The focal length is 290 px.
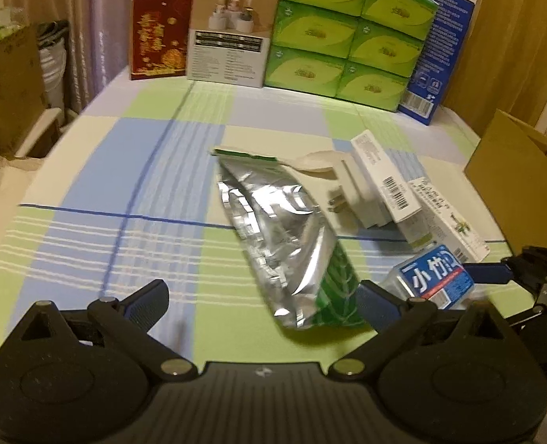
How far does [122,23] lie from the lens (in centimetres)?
100.4

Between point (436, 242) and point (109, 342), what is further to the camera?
point (436, 242)

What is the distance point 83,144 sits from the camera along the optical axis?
11.30 inches

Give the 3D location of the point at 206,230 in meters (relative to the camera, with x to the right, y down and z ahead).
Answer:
(-0.057, 0.007, 0.246)

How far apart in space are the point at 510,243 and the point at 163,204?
43.5cm

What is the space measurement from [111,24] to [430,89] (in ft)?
4.412

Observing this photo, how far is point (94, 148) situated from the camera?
0.939ft

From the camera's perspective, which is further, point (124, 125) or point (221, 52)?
point (221, 52)

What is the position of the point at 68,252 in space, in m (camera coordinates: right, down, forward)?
(-0.168, 0.027, 0.199)

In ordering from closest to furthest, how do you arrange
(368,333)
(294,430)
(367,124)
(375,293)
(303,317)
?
1. (294,430)
2. (375,293)
3. (303,317)
4. (368,333)
5. (367,124)

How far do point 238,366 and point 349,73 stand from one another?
0.510 metres

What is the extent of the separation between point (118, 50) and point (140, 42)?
3.418ft

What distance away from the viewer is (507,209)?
1.046 feet

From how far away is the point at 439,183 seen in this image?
1.228 feet

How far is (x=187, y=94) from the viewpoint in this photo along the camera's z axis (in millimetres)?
407

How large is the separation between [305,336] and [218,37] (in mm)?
434

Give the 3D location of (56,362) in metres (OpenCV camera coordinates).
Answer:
(-0.051, 0.034, 0.050)

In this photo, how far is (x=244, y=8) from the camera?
36.0 cm

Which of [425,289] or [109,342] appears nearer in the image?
[109,342]

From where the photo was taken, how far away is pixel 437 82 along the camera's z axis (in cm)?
45.2

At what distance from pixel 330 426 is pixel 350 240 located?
0.236m

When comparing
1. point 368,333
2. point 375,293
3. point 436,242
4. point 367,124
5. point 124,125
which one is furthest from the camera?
point 367,124

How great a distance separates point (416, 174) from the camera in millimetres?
377
